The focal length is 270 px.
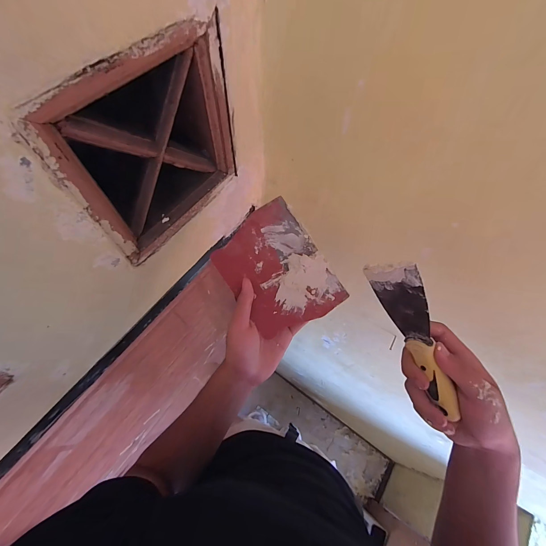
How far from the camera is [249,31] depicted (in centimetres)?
29.6

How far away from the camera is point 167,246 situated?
380 millimetres

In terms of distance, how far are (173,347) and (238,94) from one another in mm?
667

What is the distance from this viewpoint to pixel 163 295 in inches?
17.42

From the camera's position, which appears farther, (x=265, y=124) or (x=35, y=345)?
(x=265, y=124)

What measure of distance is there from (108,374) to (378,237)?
0.616 meters

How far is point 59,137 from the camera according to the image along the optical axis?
0.214m

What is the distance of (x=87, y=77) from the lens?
20.2 centimetres

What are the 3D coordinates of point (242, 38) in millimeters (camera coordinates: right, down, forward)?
(-32, -252, 294)

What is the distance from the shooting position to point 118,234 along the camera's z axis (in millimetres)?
301

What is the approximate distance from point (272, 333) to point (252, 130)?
0.286m

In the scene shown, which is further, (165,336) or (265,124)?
(165,336)

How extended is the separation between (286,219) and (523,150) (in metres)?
0.342

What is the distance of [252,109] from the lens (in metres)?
0.366

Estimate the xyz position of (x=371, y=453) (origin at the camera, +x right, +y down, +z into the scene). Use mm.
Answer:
(696, 1274, 1932)

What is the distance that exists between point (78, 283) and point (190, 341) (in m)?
0.596

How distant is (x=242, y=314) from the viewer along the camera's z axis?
0.345 metres

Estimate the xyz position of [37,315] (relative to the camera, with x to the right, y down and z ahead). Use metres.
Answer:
(-0.235, 0.043, 0.274)

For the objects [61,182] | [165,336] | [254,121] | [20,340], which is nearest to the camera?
[61,182]

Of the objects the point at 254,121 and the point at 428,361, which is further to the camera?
the point at 254,121

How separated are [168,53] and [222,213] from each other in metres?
0.238

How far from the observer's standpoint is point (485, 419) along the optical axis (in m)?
0.277

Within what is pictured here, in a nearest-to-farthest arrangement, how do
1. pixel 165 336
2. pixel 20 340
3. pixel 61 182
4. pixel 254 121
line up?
pixel 61 182 < pixel 20 340 < pixel 254 121 < pixel 165 336
